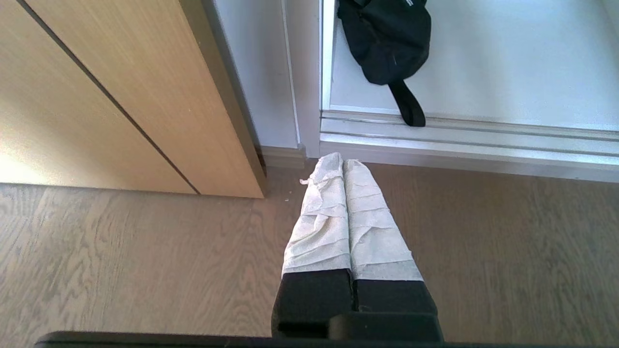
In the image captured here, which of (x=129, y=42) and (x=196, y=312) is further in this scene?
(x=196, y=312)

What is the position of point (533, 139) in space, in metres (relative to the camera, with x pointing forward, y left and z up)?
(0.732, -0.525, 0.096)

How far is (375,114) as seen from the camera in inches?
30.53

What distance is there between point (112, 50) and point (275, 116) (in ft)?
1.061

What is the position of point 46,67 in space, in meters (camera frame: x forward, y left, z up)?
(0.374, 0.318, 0.137)

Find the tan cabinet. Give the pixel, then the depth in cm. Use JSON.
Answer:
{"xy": [96, 96], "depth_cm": 41.9}

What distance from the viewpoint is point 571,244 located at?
704 mm

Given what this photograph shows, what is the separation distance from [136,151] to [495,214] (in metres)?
0.783

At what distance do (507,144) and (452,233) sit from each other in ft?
0.808

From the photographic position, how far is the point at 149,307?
2.179ft

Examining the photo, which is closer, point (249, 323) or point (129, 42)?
point (129, 42)

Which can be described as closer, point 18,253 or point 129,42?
point 129,42

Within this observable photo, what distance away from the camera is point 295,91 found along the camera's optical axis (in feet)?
1.860

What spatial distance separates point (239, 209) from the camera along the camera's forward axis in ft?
2.459

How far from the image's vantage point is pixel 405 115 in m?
0.755

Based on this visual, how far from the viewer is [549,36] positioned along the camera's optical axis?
2.807 ft

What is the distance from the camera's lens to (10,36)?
334mm

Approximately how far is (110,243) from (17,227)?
0.235 m
